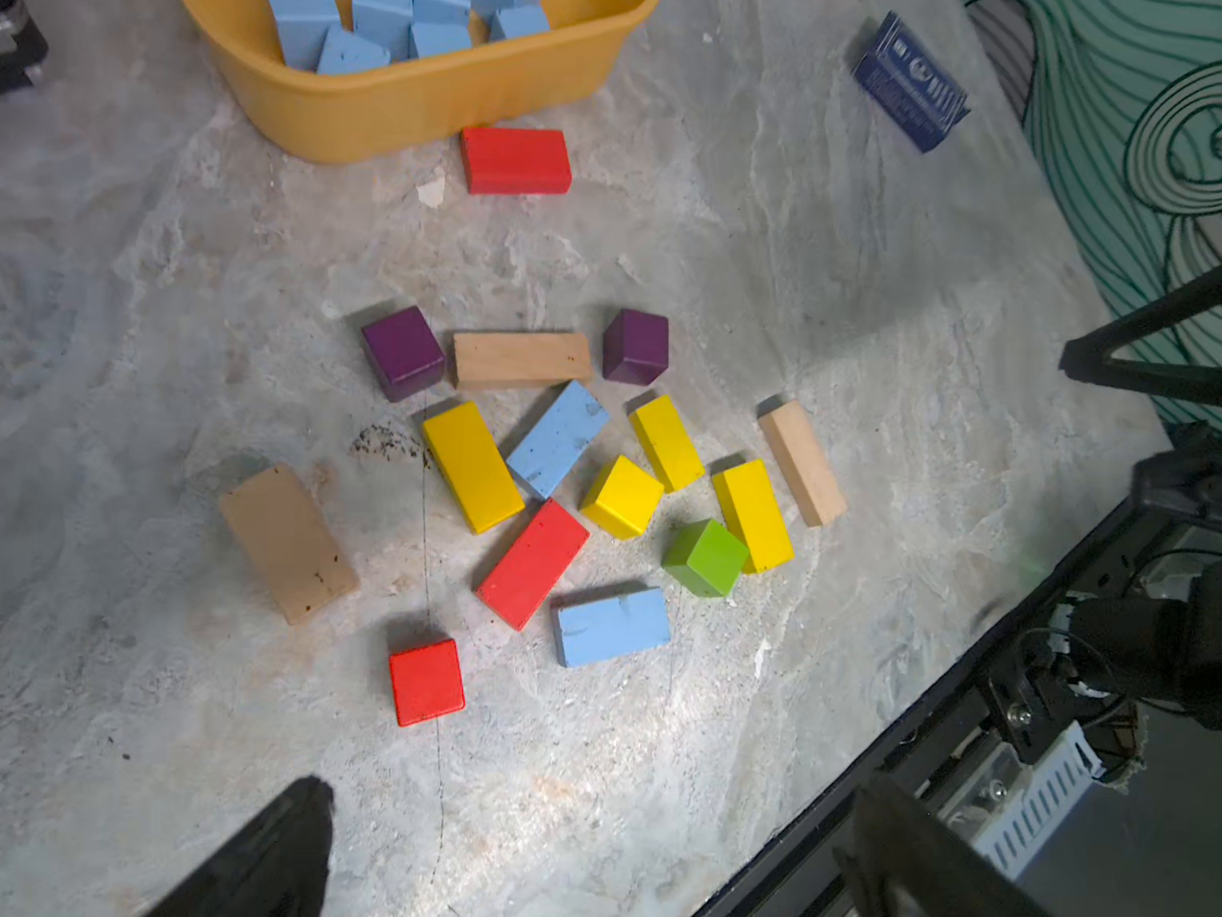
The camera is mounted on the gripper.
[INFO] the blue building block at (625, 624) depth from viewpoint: 286mm
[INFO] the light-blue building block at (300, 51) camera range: 273mm
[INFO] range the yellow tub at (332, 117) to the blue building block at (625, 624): 269mm
